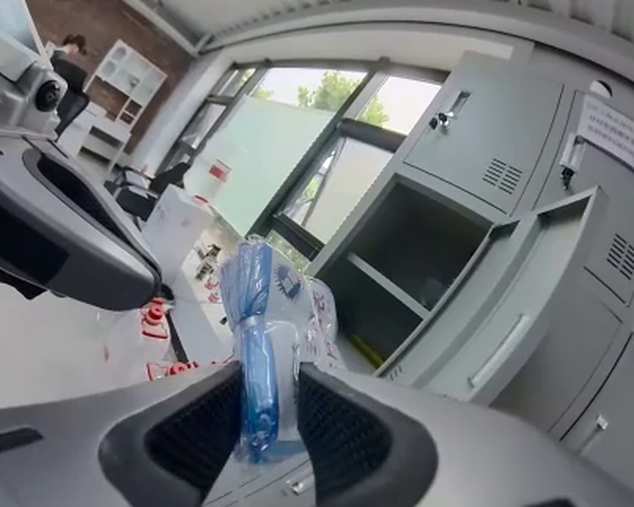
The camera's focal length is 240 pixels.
The blue packet located at [249, 298] is at a depth of 12 cm.
Judging by eye, the surface at [296, 414] is 10 cm from the camera.
The straight-line distance between the surface at [186, 255] and the blue packet located at [249, 298] is 162 cm.
The additional distance from the camera to the surface at [398, 342], beyond the surface at [112, 243], is 72 cm.
